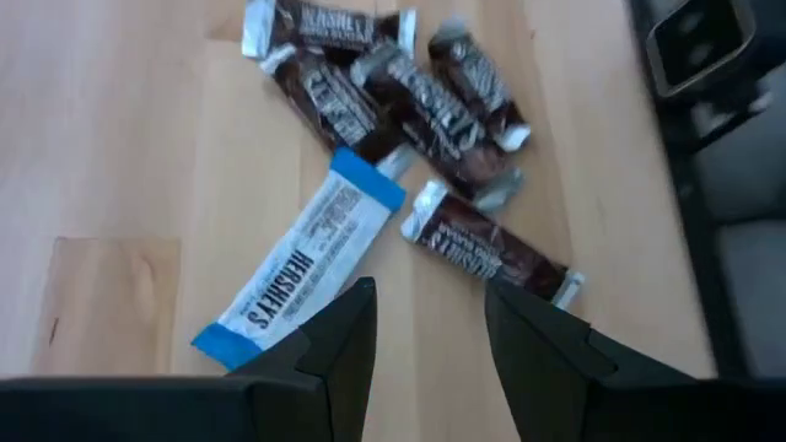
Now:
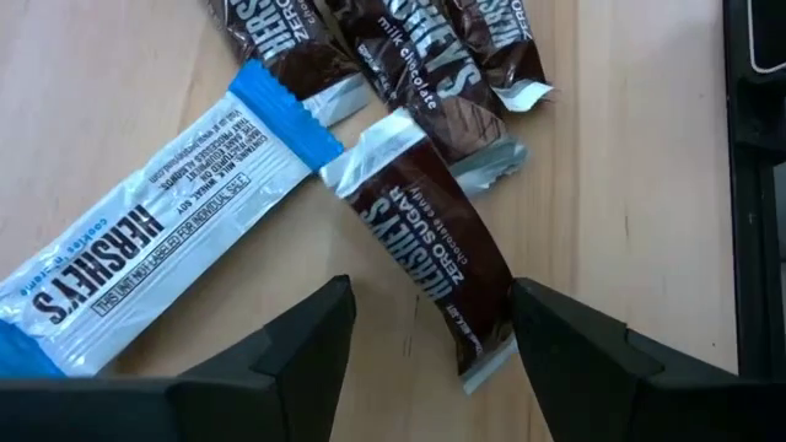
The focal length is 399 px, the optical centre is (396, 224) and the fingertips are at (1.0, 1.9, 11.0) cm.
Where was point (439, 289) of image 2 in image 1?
[487, 269]
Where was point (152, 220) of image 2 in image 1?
[306, 257]
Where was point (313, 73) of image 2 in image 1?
[379, 147]
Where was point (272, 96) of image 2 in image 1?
[358, 168]
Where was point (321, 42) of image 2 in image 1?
[381, 128]
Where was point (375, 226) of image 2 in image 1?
[437, 248]
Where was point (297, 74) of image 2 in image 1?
[371, 151]
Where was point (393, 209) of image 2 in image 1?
[444, 237]
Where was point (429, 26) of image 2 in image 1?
[447, 107]
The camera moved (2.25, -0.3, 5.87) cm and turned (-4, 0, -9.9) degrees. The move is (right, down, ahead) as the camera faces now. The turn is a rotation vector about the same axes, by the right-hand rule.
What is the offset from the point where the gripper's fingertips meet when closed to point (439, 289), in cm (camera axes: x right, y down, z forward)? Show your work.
In image 1: (487, 269)
Lens distortion: small
Without the rotation = (487, 269) rotated by (4, 0, 9.9) degrees = (480, 256)
Disparity in x = 480 - 439 = 41 px
Pixels from centre = 480 - 396 = 84 px
Depth = (focal length * move right - pixels from centre * move ahead) / disparity = (399 * 2.25 - 84 * 5.87) / 41 = (897.75 - 493.08) / 41 = 404.67 / 41 = 9.9 cm
Right of the camera = (x - centre x) * depth / focal length = (439 - 396) * 9.9 / 399 = 1.1 cm
Down from the camera = (y - centre y) * depth / focal length = (289 - 224) * 9.9 / 399 = 1.6 cm
From the fingertips = (right, down, depth) - fingertips = (1.1, 1.6, 9.9) - (1.0, 1.9, 11.0) = (0.1, -0.3, -1.1) cm
Between the fingers? yes
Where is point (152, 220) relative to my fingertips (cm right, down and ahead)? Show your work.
In image 1: (306, 257)
Lens distortion: small
Without the rotation = (306, 257) rotated by (4, 0, 9.9) degrees = (304, 213)
Disparity in x = 304 - 152 = 152 px
Pixels from centre = 304 - 396 = -92 px
Depth = (focal length * move right - pixels from centre * move ahead) / disparity = (399 * 2.25 - (-92) * 5.87) / 152 = (897.75 - (-540.04)) / 152 = 1437.79 / 152 = 9.5 cm
Right of the camera = (x - centre x) * depth / focal length = (152 - 396) * 9.5 / 399 = -5.8 cm
Down from the camera = (y - centre y) * depth / focal length = (220 - 224) * 9.5 / 399 = -0.1 cm
From the fingertips = (right, down, depth) - fingertips = (-5.8, -0.1, 9.5) - (1.0, 1.9, 11.0) = (-6.8, -2.0, -1.5) cm
Between the fingers? no
